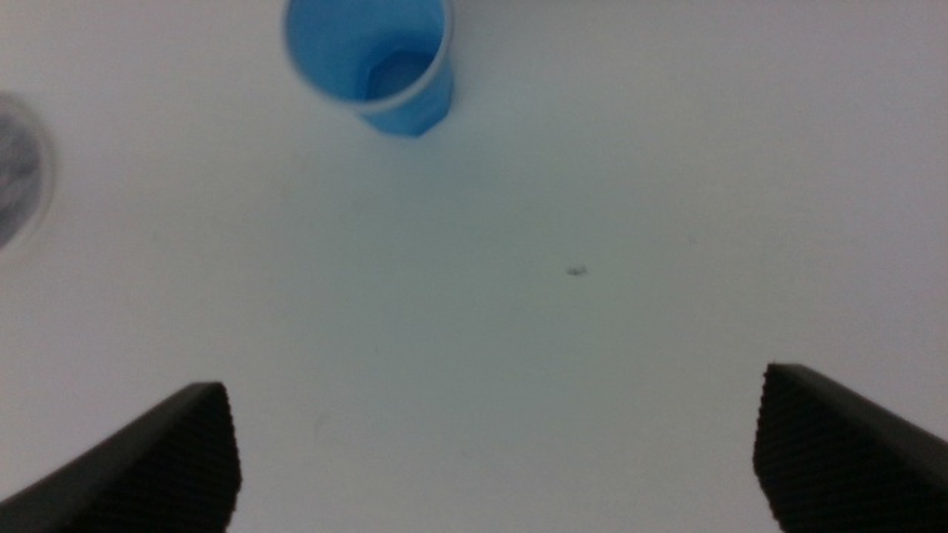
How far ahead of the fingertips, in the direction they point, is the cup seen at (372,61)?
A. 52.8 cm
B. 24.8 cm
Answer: B
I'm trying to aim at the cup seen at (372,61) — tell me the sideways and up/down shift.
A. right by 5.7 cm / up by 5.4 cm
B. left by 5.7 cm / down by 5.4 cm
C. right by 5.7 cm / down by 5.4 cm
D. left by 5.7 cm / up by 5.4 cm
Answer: D
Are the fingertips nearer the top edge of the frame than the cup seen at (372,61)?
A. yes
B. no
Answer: B
